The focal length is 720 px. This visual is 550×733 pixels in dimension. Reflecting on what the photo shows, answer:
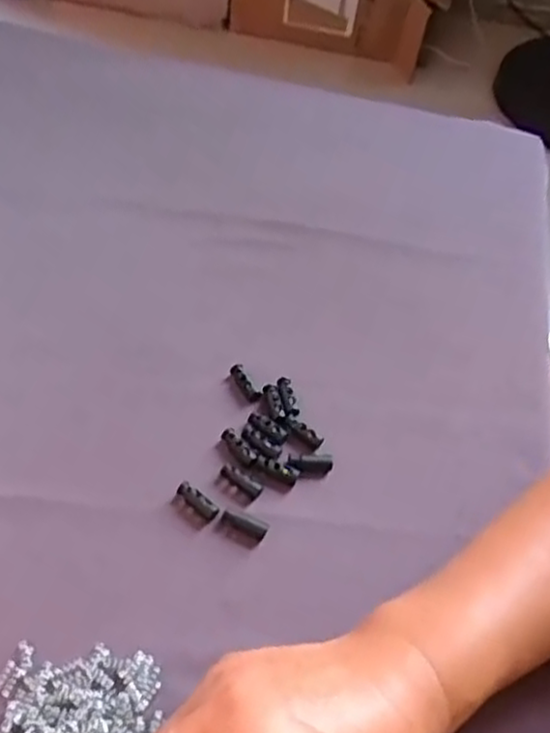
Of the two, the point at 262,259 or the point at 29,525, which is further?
the point at 262,259

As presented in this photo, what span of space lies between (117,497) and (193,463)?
4.6cm

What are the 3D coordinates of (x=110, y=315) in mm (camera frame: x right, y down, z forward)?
(-106, -33, 459)

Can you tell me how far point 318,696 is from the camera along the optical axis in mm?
270

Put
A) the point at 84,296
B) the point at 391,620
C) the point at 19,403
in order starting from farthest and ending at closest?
1. the point at 84,296
2. the point at 19,403
3. the point at 391,620

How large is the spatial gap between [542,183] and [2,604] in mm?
575

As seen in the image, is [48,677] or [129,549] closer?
[48,677]

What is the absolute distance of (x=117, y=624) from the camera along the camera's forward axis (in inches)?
13.27

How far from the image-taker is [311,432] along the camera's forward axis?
0.410 meters

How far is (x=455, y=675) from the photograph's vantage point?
0.290 m

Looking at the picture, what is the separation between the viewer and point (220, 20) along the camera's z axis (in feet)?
6.436

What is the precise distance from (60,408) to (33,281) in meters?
0.103

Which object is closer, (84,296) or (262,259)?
(84,296)

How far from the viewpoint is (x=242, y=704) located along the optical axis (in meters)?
0.262

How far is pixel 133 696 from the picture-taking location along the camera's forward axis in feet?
1.034

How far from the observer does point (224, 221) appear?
20.82 inches

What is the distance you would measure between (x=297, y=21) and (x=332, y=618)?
1.928m

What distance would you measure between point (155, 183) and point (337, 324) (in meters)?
0.186

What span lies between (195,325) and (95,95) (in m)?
0.236

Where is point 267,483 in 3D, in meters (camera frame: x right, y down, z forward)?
(-0.004, 0.064, 0.392)

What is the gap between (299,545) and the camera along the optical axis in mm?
374

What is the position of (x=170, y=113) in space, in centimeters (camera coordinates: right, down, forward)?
(-8.2, -19.9, 56.7)

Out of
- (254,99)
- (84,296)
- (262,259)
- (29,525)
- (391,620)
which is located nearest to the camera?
(391,620)
